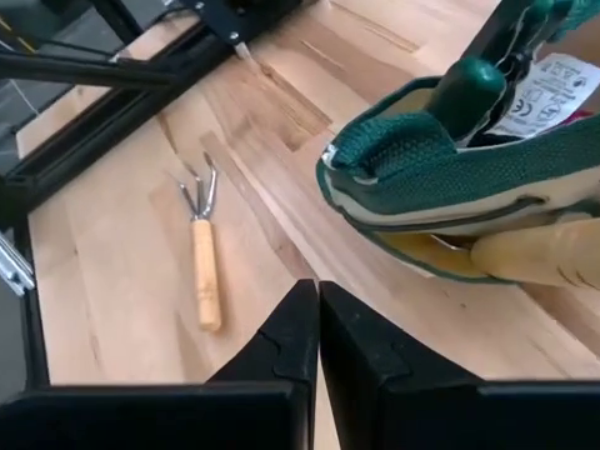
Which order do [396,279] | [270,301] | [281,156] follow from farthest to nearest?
[281,156] → [270,301] → [396,279]

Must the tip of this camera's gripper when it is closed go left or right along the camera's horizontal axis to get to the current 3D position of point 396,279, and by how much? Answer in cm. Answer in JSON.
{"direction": "right", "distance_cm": 5.5}

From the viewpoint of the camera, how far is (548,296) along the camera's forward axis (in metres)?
0.225

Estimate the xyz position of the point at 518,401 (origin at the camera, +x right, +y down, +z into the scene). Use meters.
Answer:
(0.019, 0.015, 0.036)

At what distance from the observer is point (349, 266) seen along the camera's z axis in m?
0.276

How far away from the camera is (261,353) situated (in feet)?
0.214

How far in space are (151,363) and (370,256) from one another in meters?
0.178

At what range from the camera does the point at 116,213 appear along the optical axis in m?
0.393

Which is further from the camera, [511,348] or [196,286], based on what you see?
[196,286]

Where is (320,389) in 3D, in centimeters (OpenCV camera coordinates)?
(1.2, 9.8, 24.2)

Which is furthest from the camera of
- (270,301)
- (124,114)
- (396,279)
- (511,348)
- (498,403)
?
(124,114)

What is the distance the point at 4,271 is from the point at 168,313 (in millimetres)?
204

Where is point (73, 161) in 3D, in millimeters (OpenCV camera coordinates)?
(-254, -71, 442)

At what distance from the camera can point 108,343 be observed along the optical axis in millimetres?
318

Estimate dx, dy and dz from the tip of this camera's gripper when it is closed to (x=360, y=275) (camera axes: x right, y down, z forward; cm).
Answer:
(3.3, 1.5, 16.0)

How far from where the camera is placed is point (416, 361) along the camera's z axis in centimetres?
6.4

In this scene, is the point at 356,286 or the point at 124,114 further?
the point at 124,114

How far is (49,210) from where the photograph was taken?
43.7 centimetres

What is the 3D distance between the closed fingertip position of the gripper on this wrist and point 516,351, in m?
0.160

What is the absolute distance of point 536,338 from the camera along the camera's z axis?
21.7 centimetres

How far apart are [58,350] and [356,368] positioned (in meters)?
0.350

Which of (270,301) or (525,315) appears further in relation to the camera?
(270,301)

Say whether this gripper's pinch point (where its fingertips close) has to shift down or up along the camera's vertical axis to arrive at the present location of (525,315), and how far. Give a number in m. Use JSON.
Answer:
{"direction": "down", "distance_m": 0.031}

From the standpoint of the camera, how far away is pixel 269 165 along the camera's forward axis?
34.8 centimetres

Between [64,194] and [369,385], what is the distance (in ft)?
1.551

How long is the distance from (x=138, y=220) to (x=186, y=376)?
16.4cm

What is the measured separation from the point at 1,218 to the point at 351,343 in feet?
1.635
